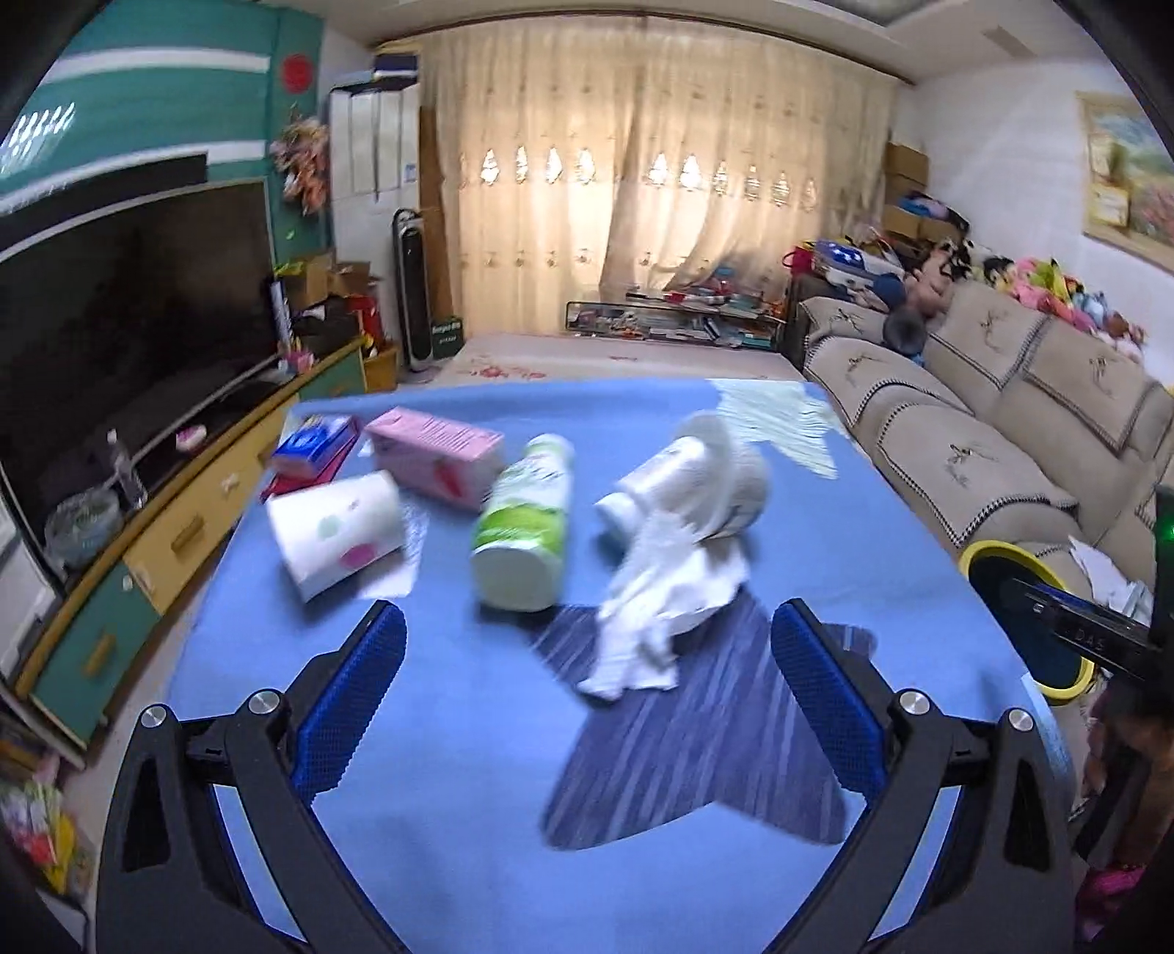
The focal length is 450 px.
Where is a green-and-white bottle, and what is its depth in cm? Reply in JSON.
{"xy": [525, 522], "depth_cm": 24.1}
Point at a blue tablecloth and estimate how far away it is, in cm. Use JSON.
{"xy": [456, 734], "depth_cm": 19.2}
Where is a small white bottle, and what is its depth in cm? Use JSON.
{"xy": [645, 489], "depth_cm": 28.9}
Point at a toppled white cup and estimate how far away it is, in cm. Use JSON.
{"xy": [337, 532], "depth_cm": 23.9}
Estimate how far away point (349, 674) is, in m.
0.08
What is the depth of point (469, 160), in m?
2.20
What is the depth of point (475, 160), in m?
2.21
